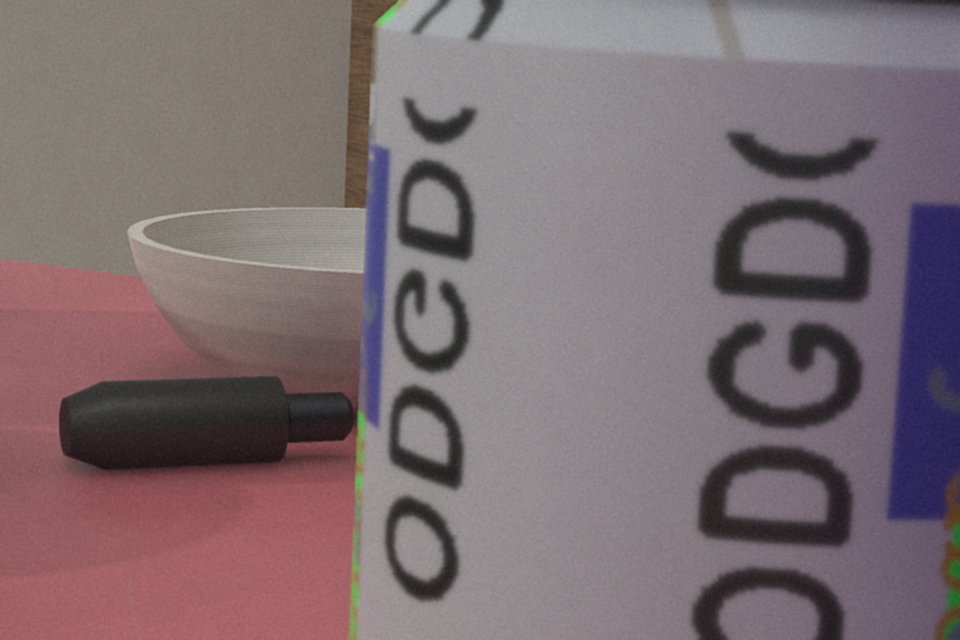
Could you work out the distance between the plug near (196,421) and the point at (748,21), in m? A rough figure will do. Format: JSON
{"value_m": 0.23}
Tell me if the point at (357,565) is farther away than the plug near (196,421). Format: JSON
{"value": false}
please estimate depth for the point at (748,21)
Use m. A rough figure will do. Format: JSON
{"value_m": 0.19}
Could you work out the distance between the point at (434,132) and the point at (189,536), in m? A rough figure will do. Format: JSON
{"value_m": 0.17}
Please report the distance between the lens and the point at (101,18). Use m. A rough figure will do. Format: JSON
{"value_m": 3.98}
